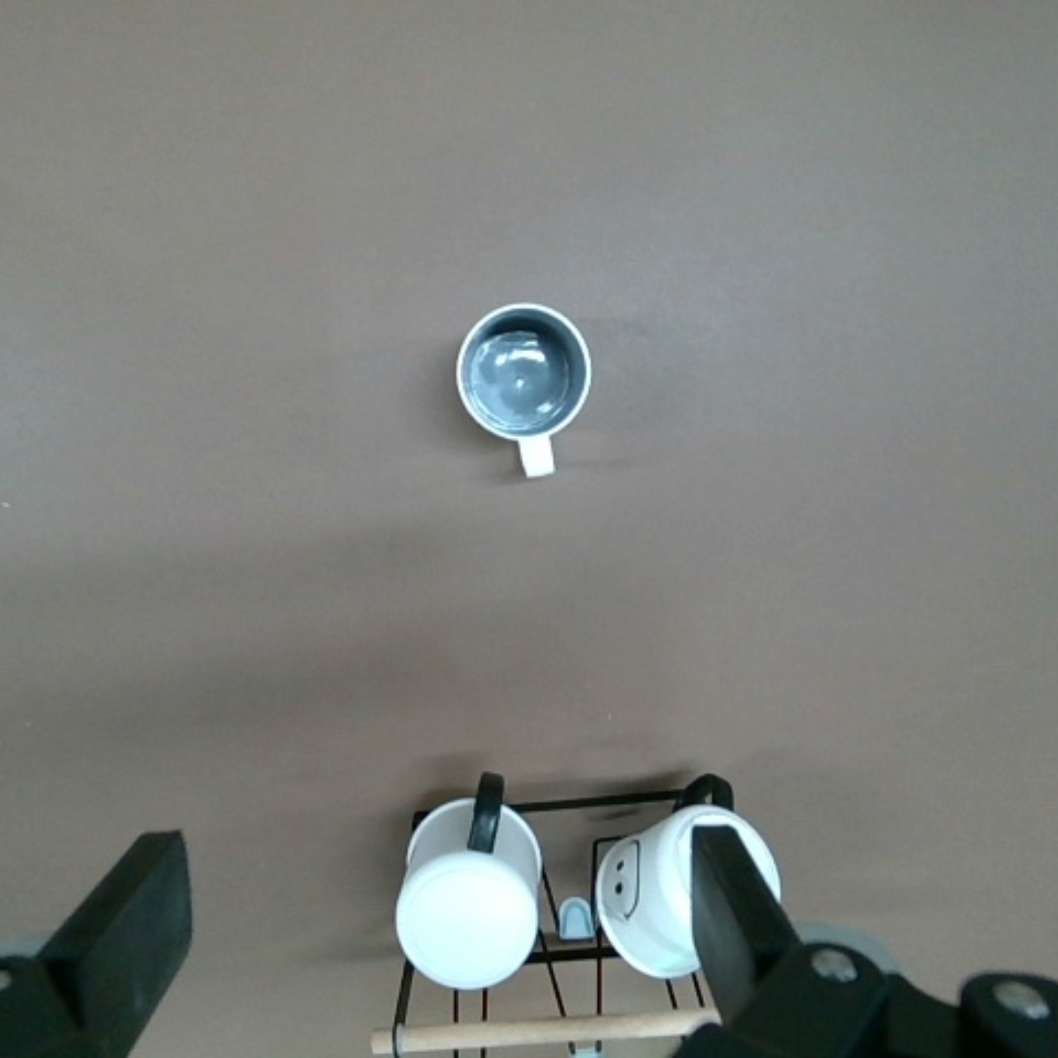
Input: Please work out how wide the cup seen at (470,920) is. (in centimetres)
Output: 7.8cm.
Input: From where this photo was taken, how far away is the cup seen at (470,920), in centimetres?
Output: 49.9cm.
